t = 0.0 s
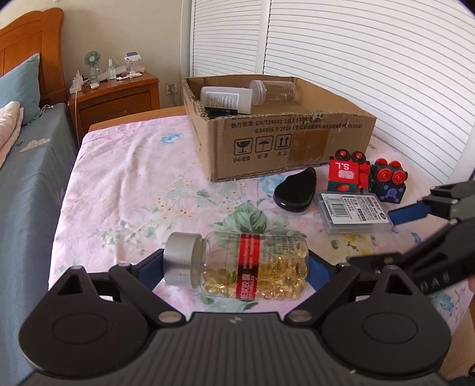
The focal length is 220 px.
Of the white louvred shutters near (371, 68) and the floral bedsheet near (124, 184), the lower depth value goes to the floral bedsheet.
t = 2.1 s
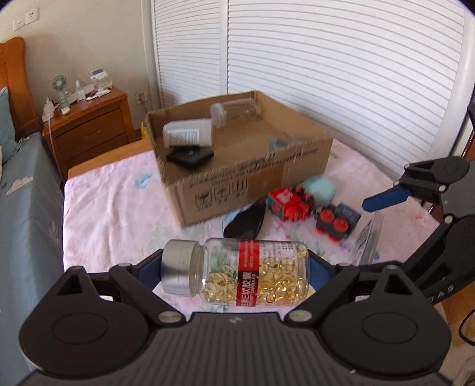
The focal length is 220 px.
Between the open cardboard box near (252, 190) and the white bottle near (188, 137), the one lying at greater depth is the white bottle.
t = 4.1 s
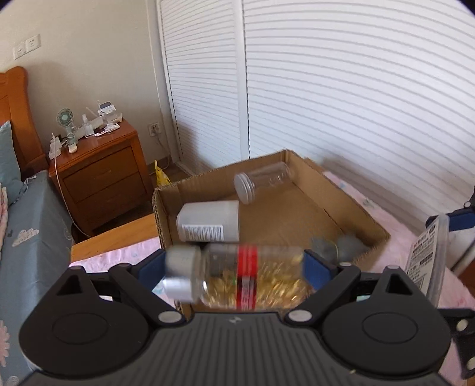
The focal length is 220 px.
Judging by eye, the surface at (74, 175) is 80.2 cm from the camera.
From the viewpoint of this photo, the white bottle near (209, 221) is 28.5 cm away.
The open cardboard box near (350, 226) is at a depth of 28.5 cm.
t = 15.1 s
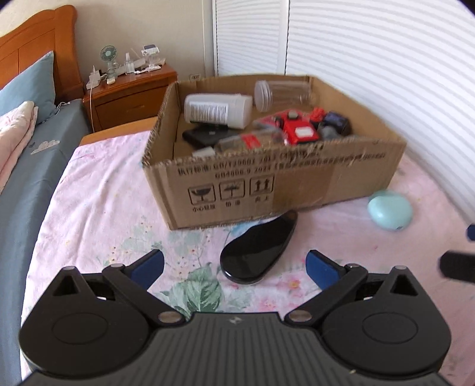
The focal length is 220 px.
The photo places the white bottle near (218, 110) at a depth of 26.4 cm.
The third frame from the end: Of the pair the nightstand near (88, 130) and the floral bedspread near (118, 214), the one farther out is the nightstand.
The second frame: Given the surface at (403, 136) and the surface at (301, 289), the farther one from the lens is the surface at (403, 136).
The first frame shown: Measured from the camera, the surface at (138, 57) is 91.6 cm away.
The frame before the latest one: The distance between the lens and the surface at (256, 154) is 80.7 cm.
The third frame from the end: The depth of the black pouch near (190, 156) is 33.9 cm.
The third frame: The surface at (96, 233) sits 102.1 cm from the camera.
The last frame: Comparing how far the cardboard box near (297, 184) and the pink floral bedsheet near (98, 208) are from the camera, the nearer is the cardboard box.
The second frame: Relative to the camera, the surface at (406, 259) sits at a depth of 23.4 cm.
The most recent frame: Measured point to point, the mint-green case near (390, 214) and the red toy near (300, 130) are 12.6 cm apart.
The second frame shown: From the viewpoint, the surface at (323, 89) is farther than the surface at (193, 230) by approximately 24.5 cm.
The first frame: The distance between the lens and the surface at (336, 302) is 6.7 cm.
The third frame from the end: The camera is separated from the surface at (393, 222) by 28.0 cm.
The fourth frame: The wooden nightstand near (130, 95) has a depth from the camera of 86.9 cm.
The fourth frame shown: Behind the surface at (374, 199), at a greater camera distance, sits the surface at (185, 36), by 88.9 cm.
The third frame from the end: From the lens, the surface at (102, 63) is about 100.0 cm away.
